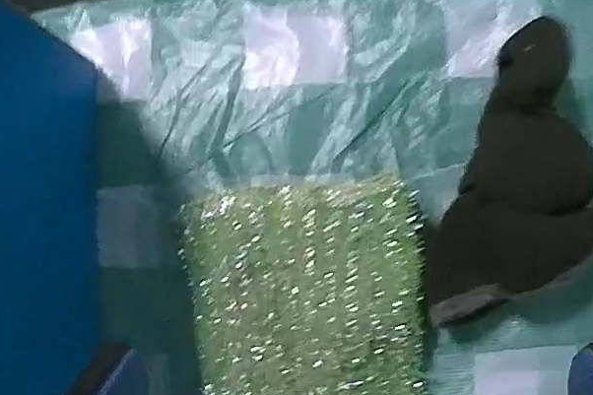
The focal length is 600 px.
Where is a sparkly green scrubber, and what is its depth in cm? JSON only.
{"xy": [300, 276], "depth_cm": 18.3}
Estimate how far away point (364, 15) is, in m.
0.21
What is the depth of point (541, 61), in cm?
16.9
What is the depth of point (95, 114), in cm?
20.6
